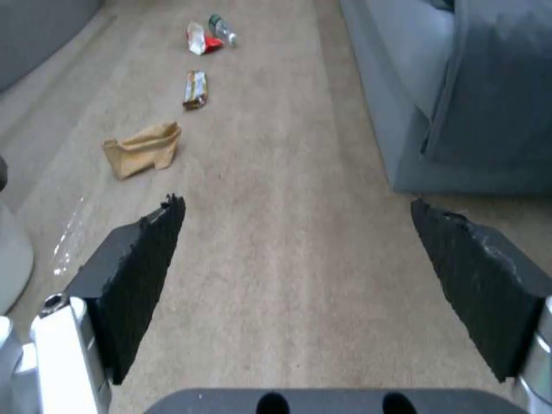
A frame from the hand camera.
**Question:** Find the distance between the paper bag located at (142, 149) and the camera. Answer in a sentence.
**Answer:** The depth is 712 mm.

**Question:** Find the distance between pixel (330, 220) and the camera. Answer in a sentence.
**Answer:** The depth is 610 mm.

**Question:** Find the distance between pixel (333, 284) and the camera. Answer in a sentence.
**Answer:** The depth is 525 mm.

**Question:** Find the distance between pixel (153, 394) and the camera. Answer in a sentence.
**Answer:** The depth is 430 mm.

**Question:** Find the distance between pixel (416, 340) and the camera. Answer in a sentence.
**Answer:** The depth is 463 mm.

